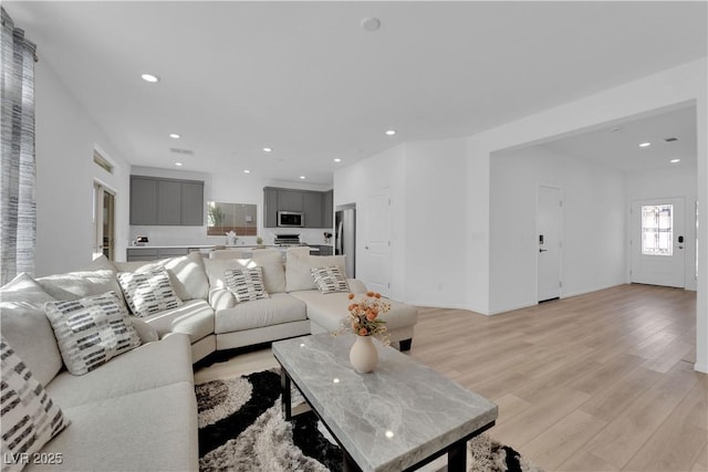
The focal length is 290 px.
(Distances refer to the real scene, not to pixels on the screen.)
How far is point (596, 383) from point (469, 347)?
1003mm

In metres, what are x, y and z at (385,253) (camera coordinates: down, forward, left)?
(0.31, 5.11, -0.55)

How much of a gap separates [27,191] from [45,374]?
1419 millimetres

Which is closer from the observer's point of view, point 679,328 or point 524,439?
point 524,439

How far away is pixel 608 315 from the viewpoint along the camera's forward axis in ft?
13.7

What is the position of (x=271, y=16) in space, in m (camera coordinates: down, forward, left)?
(-1.45, 1.92, 0.54)

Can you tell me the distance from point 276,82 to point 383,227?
119 inches

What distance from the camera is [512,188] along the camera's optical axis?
443 cm

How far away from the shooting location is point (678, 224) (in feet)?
20.0

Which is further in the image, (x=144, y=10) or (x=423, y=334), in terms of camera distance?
(x=423, y=334)

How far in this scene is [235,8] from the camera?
1.85 meters

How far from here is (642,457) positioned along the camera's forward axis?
1552 millimetres

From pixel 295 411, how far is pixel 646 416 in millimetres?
2276

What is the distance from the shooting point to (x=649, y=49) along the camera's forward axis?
7.39 feet

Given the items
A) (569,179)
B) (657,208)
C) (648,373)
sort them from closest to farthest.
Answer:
(648,373) < (569,179) < (657,208)

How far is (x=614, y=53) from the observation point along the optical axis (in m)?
2.31

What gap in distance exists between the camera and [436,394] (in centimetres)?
134

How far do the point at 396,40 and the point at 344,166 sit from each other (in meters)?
4.05

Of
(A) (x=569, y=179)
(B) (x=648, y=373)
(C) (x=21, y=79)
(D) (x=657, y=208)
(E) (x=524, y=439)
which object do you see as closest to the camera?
(E) (x=524, y=439)

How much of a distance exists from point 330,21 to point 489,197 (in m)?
3.14

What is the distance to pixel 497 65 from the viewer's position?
2486mm

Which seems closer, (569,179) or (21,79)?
(21,79)

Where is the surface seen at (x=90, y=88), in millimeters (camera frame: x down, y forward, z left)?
(-1462, 2887, 2622)
